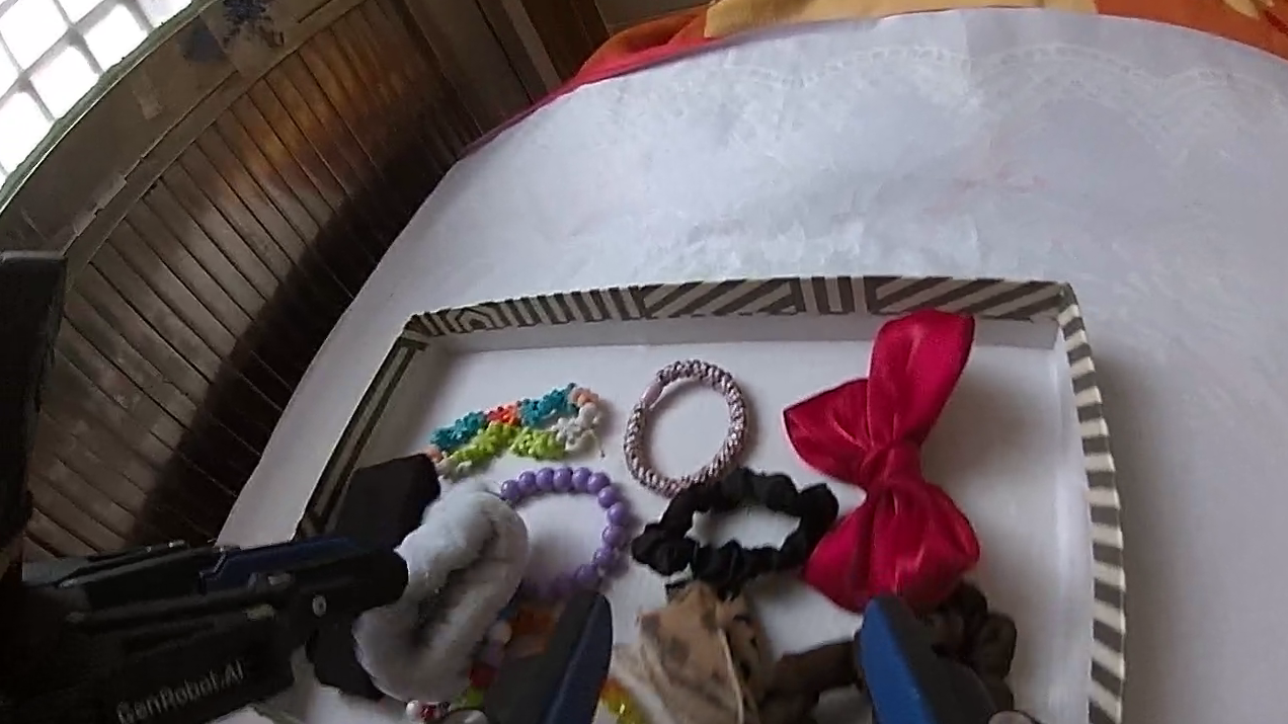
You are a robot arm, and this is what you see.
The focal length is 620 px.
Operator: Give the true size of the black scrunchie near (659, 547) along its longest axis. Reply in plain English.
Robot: About 0.067 meters.
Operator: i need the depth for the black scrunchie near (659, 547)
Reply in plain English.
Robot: 0.209 meters from the camera.
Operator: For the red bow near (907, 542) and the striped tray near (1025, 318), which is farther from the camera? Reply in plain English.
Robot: The striped tray is further away.
